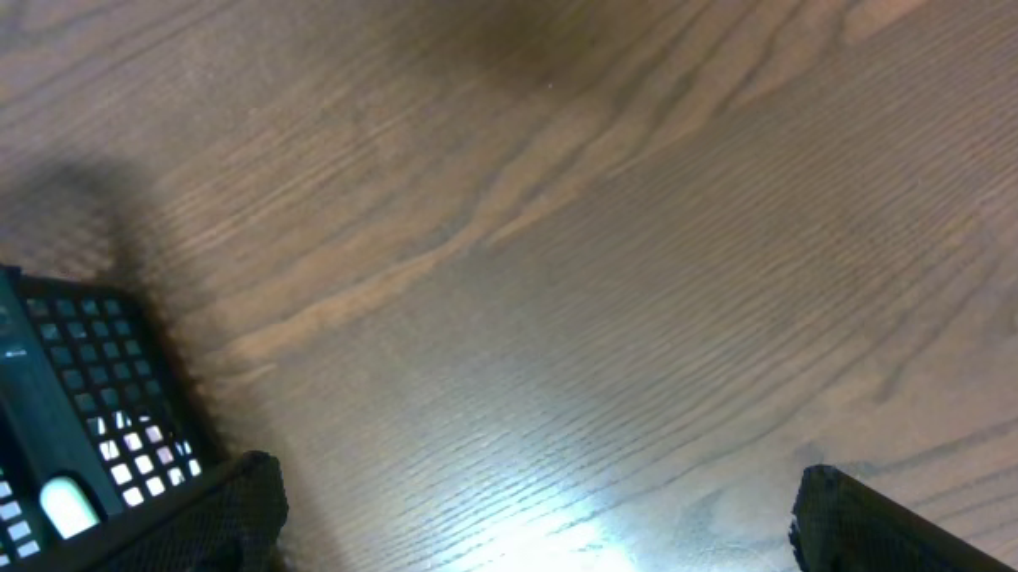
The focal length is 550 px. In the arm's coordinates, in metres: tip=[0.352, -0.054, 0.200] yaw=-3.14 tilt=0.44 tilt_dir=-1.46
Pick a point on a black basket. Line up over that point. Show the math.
Black basket: at (103, 427)
Spot straight below the gripper: (556, 366)
Error right in the image ~ -0.207 m
Error up in the image ~ -0.025 m
Image right, in the arm's axes = (cos(yaw), sin(yaw)) = (cos(-3.14), sin(-3.14)) = (-1.000, -0.002)
Image up, in the arm's axes = (-sin(yaw), cos(yaw)) = (0.002, -1.000)
Move = error right * image right + error up * image up = -0.207 * (-1.000, -0.002) + (-0.025) * (0.002, -1.000) = (0.207, 0.025) m
New position = tip + move = (0.352, -0.054) + (0.207, 0.025) = (0.559, -0.029) m
Length of the move = sqrt(0.207**2 + 0.025**2) = 0.209 m
Lined up already (within 0.02 m)? 0.209 >= 0.02, so no
